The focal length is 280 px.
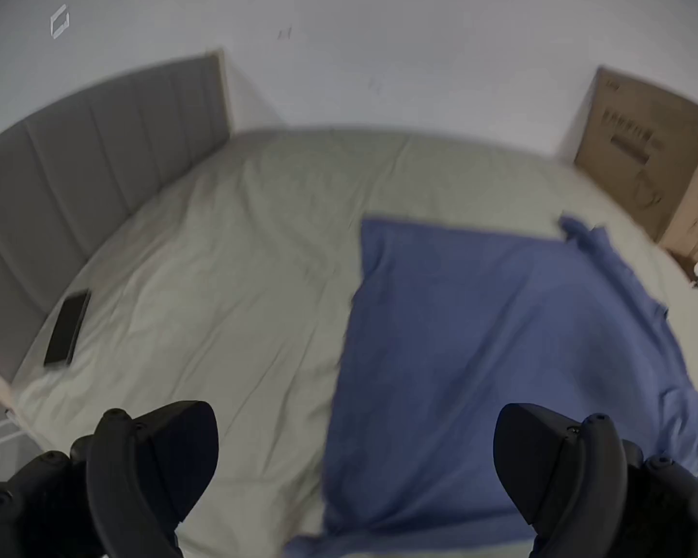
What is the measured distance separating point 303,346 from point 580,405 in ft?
1.110

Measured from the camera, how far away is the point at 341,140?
809 mm

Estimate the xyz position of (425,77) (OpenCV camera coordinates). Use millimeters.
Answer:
(272, -734, 802)

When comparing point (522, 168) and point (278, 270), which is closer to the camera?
point (278, 270)

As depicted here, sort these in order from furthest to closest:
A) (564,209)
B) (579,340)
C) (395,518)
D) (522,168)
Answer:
(522,168)
(564,209)
(579,340)
(395,518)

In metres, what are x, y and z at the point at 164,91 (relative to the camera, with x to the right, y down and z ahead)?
(-0.518, -0.518, 0.535)

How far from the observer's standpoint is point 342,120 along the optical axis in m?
0.960

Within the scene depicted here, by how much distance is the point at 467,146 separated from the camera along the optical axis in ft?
2.694

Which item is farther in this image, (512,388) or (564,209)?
(564,209)

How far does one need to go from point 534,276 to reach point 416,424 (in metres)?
0.305

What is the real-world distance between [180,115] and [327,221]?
633 millimetres

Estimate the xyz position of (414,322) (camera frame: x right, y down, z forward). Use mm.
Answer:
(78, 52, 319)

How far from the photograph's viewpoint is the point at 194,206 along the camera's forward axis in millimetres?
528

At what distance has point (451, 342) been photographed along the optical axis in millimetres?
298

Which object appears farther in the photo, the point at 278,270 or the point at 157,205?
the point at 157,205

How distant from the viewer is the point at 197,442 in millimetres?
70

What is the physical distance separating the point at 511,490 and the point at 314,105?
1.152 metres

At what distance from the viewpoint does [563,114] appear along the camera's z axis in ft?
2.527

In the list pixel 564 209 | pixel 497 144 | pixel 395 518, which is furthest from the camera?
pixel 497 144

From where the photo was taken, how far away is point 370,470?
20.4 centimetres

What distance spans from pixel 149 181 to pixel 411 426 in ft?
2.581

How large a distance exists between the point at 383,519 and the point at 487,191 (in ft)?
2.104

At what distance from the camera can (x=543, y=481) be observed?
0.159 ft
